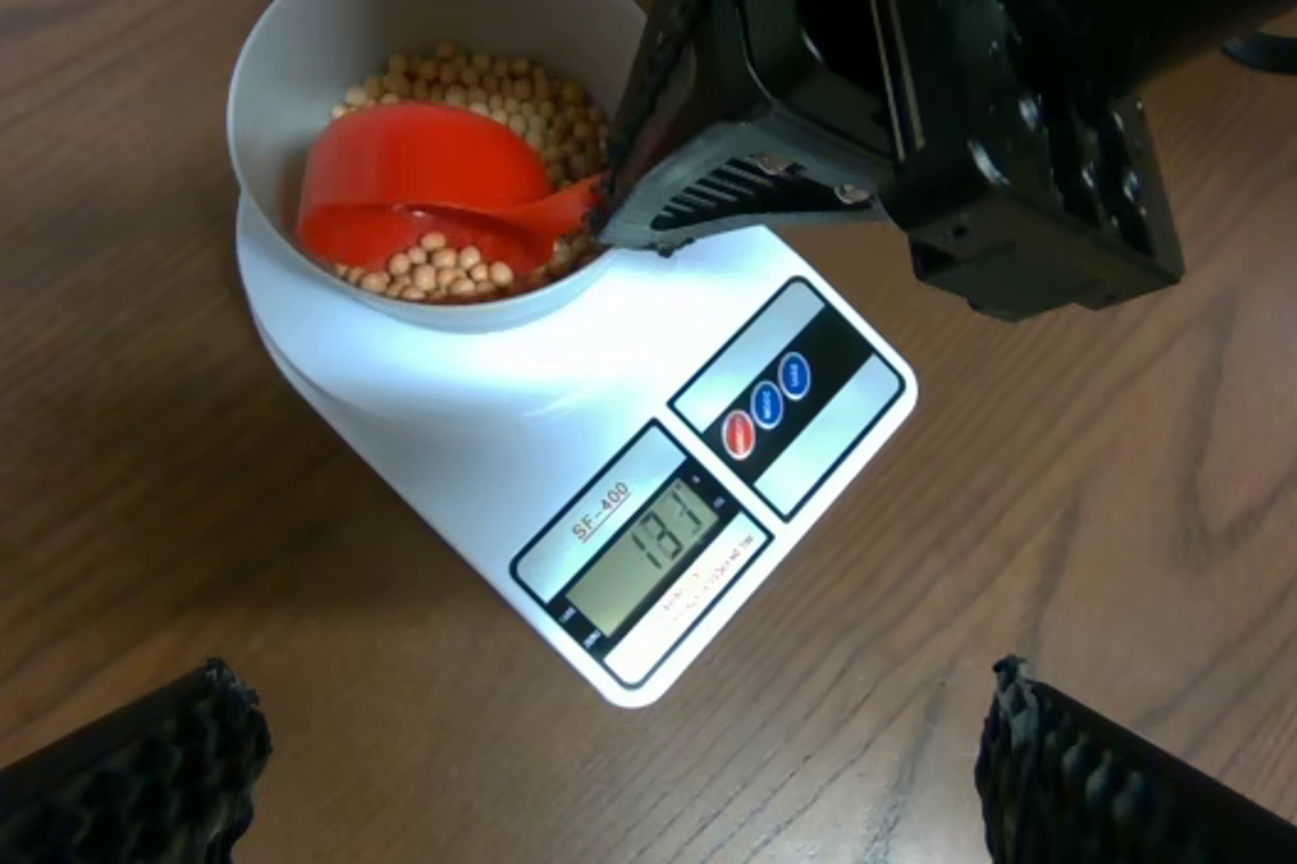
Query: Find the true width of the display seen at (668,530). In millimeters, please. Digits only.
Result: 19
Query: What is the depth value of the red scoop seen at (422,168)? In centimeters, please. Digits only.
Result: 18.0
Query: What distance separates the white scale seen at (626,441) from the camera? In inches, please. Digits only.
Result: 10.1
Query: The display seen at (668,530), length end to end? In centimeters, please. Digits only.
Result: 5.1
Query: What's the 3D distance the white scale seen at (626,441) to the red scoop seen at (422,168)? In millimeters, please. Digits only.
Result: 109
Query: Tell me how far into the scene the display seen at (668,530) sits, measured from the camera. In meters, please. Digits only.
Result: 0.255
